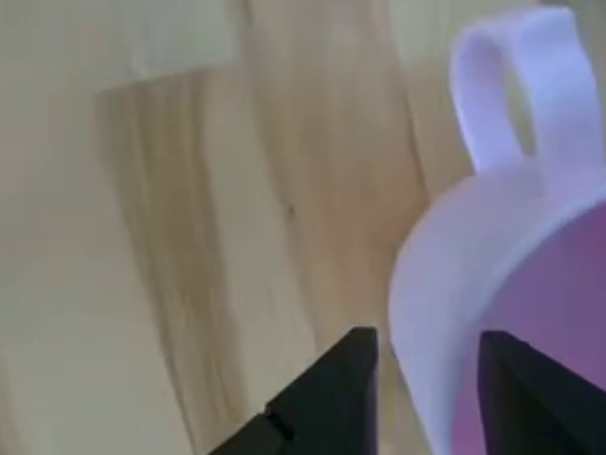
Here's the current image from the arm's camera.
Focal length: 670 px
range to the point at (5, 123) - 7.8 inches
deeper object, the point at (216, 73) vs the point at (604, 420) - the point at (216, 73)
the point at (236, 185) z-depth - 8.0 inches
